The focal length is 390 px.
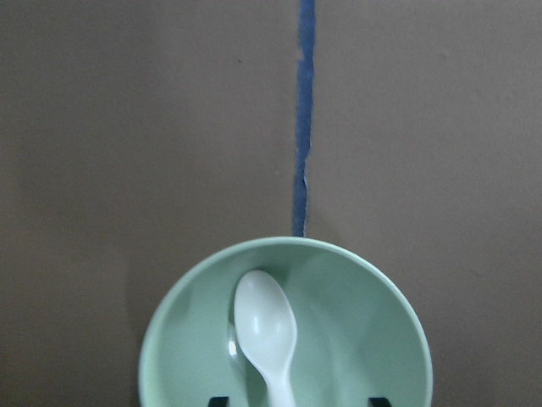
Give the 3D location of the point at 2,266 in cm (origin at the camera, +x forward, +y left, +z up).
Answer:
(23.2, 15.8, -3.6)

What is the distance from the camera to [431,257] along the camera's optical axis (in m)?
0.235

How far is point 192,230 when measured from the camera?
23.2 cm

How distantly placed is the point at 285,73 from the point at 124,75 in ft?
0.302

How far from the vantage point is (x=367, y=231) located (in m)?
0.233

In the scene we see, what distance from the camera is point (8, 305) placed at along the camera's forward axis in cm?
23.3

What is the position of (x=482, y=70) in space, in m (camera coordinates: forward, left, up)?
(0.227, -0.122, 0.078)

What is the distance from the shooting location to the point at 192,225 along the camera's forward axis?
0.231 m

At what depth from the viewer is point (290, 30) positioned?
0.733ft

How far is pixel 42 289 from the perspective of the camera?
0.233 meters

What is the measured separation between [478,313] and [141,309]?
7.97 inches

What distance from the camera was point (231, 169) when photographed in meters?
0.229

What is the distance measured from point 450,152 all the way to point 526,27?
8.3 cm

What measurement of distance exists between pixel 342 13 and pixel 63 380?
0.271 m

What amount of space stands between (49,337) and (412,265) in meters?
0.221

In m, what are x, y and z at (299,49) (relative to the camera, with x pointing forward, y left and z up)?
(0.224, -0.016, 0.089)

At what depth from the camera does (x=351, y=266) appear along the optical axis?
18.3 cm

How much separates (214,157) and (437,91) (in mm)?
134
